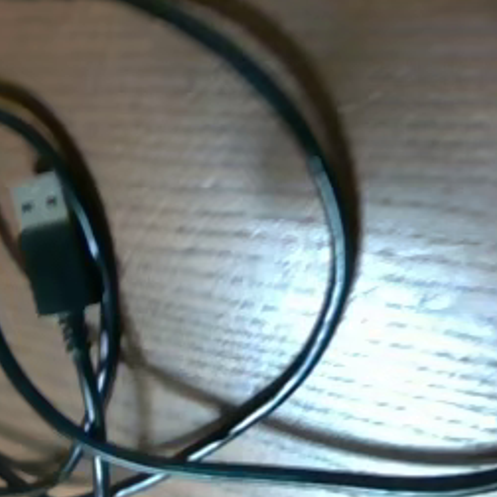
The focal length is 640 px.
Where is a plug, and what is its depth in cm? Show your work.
Pixel: (66, 281)
Endpoints: (34, 177), (73, 312)
Size in pixels = sqrt((73 - 34)^2 + (312 - 177)^2) = 141 px
Actual size: about 3.4 cm
Depth = focal length * actual size / size in pixels = 640 * 3.4 / 141 = 15.4 cm
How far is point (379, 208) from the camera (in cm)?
12.6
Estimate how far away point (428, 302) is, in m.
0.130
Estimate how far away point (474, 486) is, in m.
0.140
